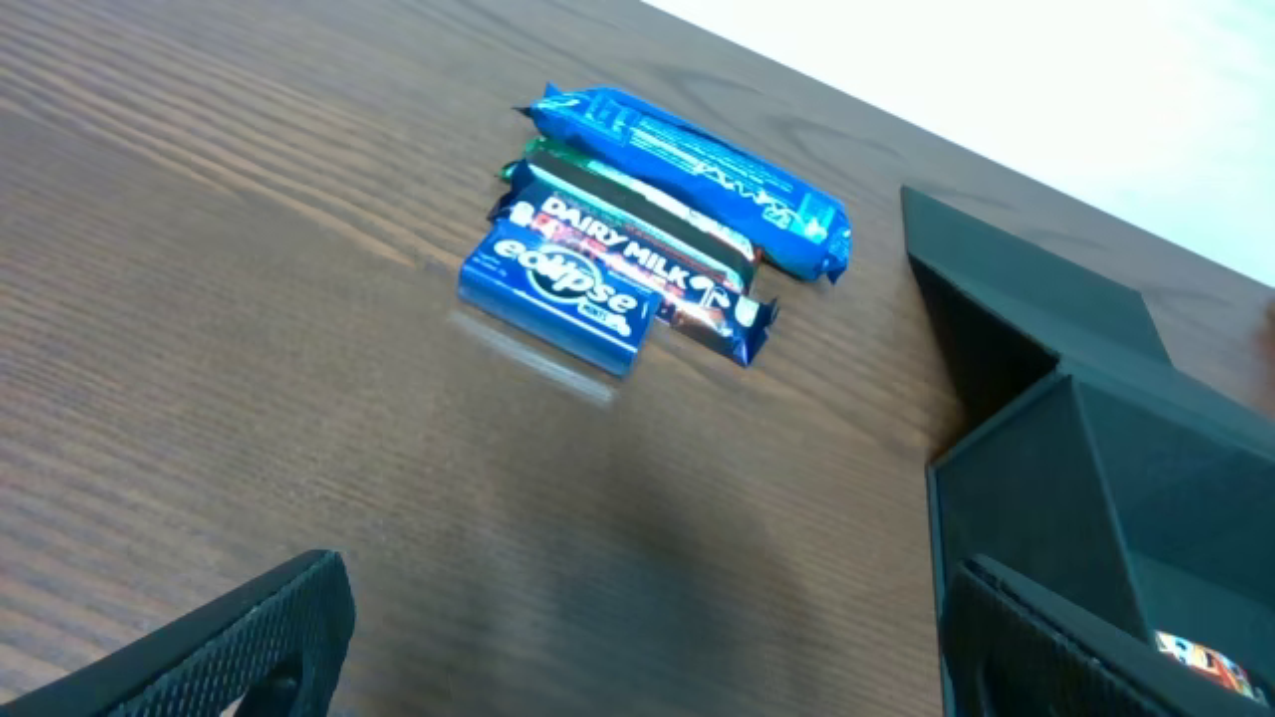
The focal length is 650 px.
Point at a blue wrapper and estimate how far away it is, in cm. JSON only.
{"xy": [600, 120], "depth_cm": 32.2}
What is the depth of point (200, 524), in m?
0.190
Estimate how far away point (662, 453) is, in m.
0.258
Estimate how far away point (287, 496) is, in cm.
20.2
